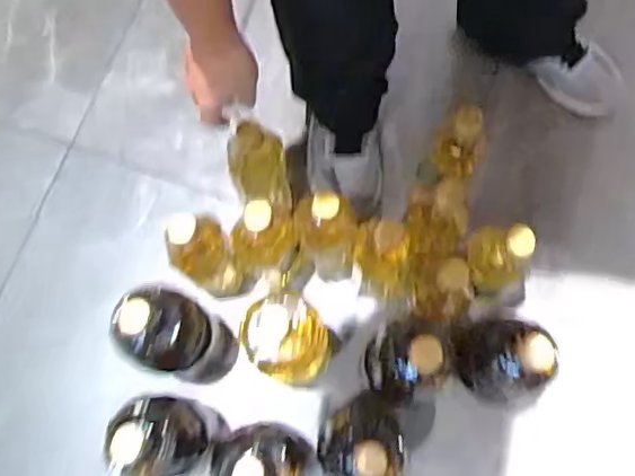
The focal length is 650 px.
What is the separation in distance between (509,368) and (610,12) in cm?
67.8

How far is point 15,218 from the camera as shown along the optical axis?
1.032m

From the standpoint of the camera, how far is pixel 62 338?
98.9 centimetres

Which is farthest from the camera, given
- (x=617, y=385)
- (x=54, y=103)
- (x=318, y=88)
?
(x=54, y=103)

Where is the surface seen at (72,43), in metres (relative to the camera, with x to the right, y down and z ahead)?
(-0.409, -0.326, 1.099)

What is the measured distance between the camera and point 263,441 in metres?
0.753

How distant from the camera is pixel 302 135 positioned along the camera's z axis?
107.0cm

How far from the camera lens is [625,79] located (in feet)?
3.459

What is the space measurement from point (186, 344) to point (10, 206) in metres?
0.454

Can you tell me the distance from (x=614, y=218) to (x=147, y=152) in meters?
0.745

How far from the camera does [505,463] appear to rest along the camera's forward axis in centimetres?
93.6

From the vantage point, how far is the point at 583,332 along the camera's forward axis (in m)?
0.988

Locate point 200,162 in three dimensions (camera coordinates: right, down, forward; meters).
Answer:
(-0.184, -0.118, 1.027)

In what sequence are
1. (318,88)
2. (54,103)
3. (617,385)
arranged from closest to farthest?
1. (318,88)
2. (617,385)
3. (54,103)

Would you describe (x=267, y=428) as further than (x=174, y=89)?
No

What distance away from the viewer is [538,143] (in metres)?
1.061

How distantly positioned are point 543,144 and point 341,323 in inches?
17.31

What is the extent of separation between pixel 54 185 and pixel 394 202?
0.534 metres

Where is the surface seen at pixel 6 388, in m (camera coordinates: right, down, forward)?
(-0.457, 0.221, 0.966)

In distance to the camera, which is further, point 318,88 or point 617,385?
point 617,385

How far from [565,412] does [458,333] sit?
0.307 metres

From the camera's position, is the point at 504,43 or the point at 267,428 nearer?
the point at 267,428

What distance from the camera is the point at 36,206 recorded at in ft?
3.363
